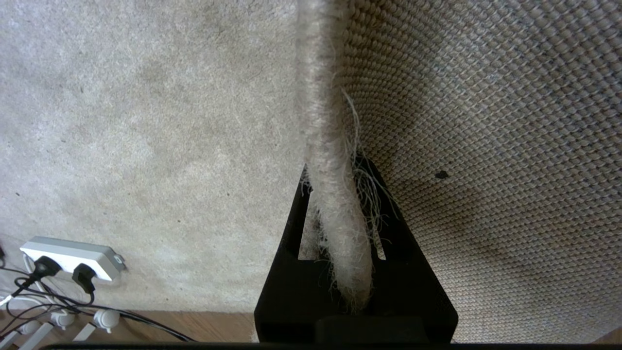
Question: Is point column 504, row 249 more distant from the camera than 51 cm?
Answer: Nope

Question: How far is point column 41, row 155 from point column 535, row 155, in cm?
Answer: 55.2 cm

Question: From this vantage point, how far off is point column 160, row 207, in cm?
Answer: 41.7 cm

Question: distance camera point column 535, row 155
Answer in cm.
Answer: 19.6 cm

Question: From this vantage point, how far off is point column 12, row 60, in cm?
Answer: 32.4 cm

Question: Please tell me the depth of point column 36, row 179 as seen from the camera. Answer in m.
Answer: 0.461 m

